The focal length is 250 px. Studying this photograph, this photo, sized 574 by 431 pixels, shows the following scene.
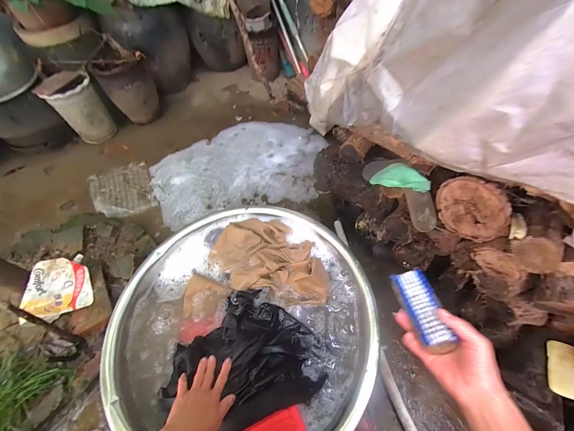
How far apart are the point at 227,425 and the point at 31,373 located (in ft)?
1.85

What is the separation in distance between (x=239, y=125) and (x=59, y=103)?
0.85 meters

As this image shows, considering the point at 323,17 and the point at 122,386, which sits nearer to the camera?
the point at 122,386

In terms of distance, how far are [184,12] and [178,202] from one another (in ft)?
3.41

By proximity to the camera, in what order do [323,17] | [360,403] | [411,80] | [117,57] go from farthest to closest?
1. [117,57]
2. [323,17]
3. [360,403]
4. [411,80]

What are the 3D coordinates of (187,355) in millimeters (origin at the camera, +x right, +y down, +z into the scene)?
(-218, 307, 549)

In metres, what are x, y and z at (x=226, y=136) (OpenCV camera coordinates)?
(-0.325, -0.419, 1.329)

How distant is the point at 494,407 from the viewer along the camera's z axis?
31.1 centimetres

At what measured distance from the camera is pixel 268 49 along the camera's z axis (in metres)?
1.43

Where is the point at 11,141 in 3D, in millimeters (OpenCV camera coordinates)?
(-1562, -417, 1417)

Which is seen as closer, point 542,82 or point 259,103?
point 542,82

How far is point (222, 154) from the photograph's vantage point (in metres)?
1.22

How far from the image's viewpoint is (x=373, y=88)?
1.676 feet

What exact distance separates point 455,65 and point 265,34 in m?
1.34

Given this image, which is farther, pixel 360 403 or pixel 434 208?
pixel 434 208

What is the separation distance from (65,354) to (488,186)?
3.598 feet

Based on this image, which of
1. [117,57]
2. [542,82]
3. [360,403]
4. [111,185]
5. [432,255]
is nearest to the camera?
[542,82]

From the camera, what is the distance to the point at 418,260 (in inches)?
27.19

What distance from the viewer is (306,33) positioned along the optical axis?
134.7 cm

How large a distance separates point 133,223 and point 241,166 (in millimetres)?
501

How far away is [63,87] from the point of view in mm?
1166

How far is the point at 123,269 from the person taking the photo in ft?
2.70

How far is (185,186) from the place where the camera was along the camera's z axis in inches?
44.85
